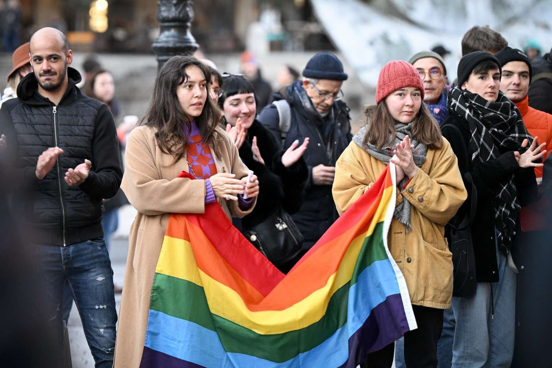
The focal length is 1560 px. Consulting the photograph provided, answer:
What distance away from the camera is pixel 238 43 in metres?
67.2

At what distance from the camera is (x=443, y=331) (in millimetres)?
10539

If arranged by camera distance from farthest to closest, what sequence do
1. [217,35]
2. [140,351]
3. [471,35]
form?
[217,35] → [471,35] → [140,351]

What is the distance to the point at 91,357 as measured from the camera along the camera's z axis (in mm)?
12008

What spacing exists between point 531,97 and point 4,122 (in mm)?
4638

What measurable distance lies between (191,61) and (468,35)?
3396 millimetres

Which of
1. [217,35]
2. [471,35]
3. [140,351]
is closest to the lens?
[140,351]

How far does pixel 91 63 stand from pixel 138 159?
12.4m

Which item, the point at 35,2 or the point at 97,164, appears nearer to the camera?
the point at 97,164

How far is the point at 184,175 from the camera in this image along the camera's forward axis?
8.32 meters

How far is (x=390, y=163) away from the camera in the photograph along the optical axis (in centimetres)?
834

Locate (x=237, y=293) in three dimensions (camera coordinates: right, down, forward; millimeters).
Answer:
(-206, 593, 8430)

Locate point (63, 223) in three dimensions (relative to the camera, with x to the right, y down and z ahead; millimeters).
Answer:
(-1208, 224, 8883)

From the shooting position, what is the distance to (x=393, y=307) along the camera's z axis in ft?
26.8

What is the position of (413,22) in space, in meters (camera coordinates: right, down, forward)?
(3.60, -4.21, 40.75)

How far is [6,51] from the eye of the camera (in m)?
58.8

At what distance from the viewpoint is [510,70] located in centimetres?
1029

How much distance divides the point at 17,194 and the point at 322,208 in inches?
137

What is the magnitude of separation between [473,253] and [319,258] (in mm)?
964

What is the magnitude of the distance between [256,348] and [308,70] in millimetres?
3434

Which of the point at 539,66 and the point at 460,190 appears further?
the point at 539,66

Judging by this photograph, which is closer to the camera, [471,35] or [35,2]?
[471,35]

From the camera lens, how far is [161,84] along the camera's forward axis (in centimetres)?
863
